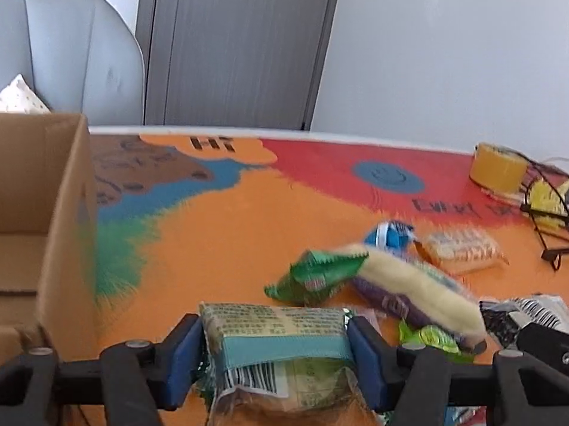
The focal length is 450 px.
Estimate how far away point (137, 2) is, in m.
1.580
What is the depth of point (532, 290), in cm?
35.5
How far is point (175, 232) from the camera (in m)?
0.341
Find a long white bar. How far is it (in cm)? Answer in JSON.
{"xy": [412, 291], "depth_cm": 28.0}
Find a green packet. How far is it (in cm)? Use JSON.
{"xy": [275, 328], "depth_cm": 13.2}
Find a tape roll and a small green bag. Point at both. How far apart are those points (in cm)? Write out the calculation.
Tape roll: at (497, 173), depth ≈ 54.1 cm
Small green bag: at (317, 277), depth ≈ 26.6 cm
Offset in the image plane ≈ 28.7 cm
Depth offset = 54.1 - 26.6 = 27.5 cm
Straight-line distance = √(offset in the image plane² + depth offset²) = √(28.7² + 27.5²) = 39.7 cm
